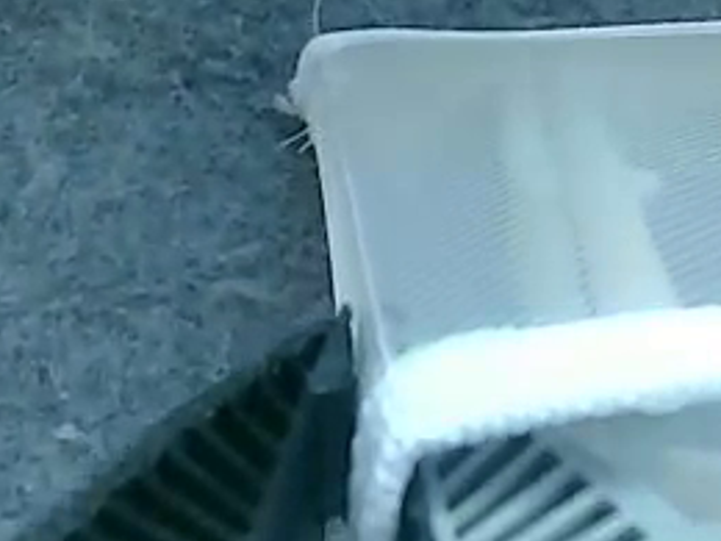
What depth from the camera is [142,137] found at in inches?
11.38

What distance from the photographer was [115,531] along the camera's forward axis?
100 mm

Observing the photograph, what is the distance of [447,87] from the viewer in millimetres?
275

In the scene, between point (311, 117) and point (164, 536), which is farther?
point (311, 117)

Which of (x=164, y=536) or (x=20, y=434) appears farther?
(x=20, y=434)

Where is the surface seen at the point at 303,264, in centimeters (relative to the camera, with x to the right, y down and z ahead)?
(-1.3, -0.1, 28.7)

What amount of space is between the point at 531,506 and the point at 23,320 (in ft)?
0.662

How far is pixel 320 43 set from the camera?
0.290m

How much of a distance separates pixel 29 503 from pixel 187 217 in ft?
0.231

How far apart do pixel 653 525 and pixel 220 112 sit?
0.208 meters

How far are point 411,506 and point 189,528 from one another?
1.9 centimetres

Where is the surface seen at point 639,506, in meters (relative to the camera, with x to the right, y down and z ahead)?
(0.022, 0.018, 0.099)

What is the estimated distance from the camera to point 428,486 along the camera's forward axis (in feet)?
0.353

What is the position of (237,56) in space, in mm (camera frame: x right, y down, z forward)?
(-29, -50, 291)

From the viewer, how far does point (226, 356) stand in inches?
11.21

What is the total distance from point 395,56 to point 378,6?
0.049 feet

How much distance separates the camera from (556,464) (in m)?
0.108

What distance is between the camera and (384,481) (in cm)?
11.0

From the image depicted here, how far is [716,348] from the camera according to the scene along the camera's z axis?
0.370ft

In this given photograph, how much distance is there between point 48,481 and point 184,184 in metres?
0.071
